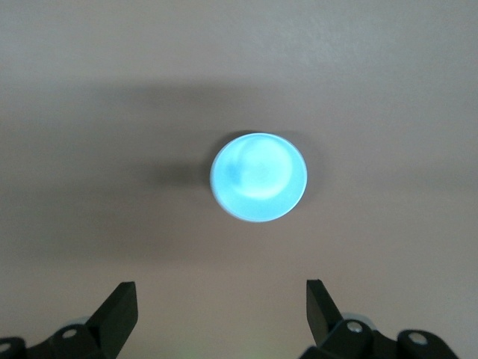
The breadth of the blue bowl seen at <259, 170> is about 12.6 cm.
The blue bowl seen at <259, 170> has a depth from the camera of 40.7 cm.
